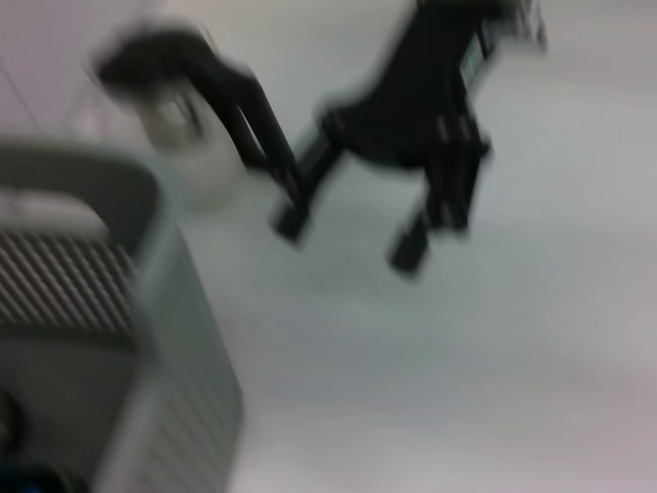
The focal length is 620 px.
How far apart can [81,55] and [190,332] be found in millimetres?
438

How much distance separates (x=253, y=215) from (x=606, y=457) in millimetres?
308

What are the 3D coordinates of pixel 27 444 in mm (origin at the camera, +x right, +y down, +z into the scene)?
(-188, 124, 403)

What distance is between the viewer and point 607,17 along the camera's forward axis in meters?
0.645

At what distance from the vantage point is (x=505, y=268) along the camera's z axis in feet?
1.487

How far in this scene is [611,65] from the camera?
59.4 centimetres

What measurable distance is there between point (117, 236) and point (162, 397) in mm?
105

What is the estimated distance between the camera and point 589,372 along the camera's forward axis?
394 mm

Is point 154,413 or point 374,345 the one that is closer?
point 154,413

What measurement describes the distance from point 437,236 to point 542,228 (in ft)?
0.255

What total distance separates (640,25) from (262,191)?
1.375ft

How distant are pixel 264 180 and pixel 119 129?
17.4cm

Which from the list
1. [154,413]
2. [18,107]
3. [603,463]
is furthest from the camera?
[18,107]

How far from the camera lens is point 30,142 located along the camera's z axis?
0.920 ft

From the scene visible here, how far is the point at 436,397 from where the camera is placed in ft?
1.290

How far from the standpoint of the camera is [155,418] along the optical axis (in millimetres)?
231

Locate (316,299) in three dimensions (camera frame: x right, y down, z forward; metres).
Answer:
(-0.004, 0.036, 0.454)

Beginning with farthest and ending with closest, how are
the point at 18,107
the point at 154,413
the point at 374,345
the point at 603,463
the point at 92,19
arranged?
the point at 92,19 → the point at 18,107 → the point at 374,345 → the point at 603,463 → the point at 154,413

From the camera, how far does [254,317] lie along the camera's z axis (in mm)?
450

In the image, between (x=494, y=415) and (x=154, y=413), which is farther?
(x=494, y=415)

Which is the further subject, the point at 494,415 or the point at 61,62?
the point at 61,62

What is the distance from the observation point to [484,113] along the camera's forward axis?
0.569m

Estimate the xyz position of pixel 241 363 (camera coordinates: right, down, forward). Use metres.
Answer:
(-0.054, 0.077, 0.426)
